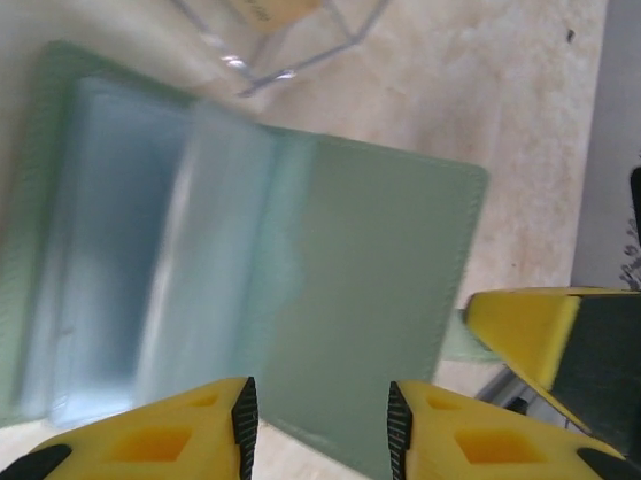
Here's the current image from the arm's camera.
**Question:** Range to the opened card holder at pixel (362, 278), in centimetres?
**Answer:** 14.8 centimetres

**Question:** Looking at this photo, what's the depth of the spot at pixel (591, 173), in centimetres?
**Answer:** 57.3 centimetres

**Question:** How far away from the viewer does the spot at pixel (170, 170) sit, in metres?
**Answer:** 0.148 metres

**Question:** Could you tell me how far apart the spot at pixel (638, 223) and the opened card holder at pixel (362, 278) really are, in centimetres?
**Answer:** 14.9 centimetres

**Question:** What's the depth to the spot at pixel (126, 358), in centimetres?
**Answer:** 14.9 centimetres

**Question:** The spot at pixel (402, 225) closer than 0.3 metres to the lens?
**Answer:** Yes

